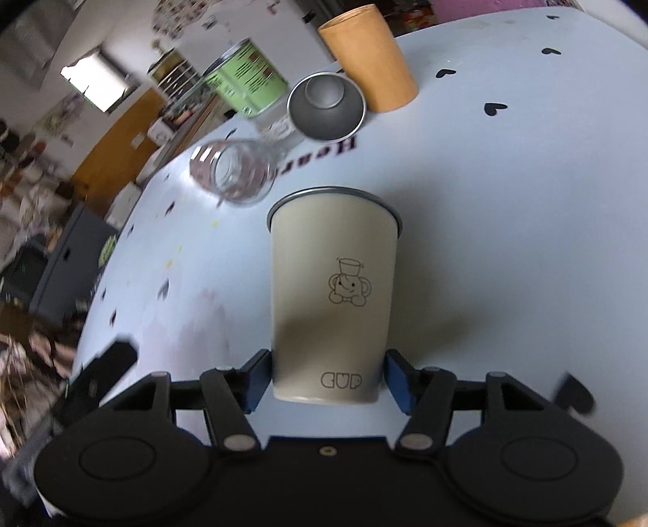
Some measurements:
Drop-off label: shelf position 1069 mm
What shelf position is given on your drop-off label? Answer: The label gives a shelf position of 1069 mm.
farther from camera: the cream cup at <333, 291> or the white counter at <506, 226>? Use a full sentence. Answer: Checking the cream cup at <333, 291> against the white counter at <506, 226>, the farther from the camera turns out to be the white counter.
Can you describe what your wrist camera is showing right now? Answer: My black gripper has its fingers on either side of the base of a cream cup with a little cartoon figure on it, above a white surface decorated with black hearts. Beyond it are a clear glass, a metal cup, a green-labelled can and an orange-tan cylinder. A cluttered room is blurred in the background on the left.
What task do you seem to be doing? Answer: Picking up or placing a cup.
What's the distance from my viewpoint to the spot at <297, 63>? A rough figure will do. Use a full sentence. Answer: In camera coordinates, the spot at <297, 63> has a depth of 215 centimetres.
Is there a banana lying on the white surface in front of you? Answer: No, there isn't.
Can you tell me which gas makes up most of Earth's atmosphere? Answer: Nitrogen makes up most of Earth's atmosphere, at about 78 percent.
